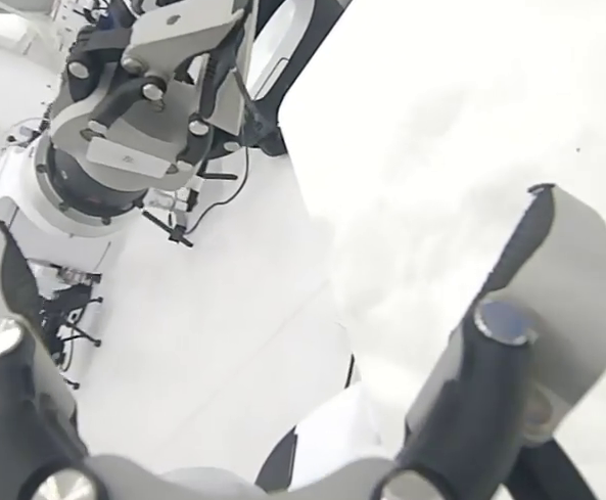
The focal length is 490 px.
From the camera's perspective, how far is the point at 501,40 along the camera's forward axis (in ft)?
1.024

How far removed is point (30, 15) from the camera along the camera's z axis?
463.2 centimetres

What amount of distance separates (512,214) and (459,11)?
180 mm

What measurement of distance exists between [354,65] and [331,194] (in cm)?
14.0

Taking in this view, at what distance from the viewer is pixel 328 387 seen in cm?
143.0

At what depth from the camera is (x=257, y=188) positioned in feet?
7.132

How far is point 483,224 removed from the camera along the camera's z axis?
290 millimetres

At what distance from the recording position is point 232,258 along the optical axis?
2.211 m

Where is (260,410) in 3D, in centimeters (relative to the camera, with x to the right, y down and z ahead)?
(-15.1, 54.6, 169.8)

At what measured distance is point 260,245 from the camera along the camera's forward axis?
1993 mm

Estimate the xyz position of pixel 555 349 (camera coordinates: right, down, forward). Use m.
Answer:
(0.044, 0.016, 0.088)

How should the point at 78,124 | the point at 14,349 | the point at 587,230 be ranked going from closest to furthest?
the point at 14,349 < the point at 587,230 < the point at 78,124

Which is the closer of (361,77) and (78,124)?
(78,124)

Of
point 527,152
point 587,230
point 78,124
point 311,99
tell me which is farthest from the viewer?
point 311,99

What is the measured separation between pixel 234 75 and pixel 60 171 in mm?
130

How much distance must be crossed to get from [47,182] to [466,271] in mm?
252

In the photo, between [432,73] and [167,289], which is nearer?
[432,73]

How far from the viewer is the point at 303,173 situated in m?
0.473

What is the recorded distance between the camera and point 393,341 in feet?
1.051

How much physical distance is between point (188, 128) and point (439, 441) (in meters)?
0.167

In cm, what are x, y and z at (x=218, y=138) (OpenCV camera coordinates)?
(-3.8, -5.3, 20.5)

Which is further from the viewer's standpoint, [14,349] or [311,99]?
[311,99]

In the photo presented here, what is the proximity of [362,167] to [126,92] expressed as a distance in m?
0.258
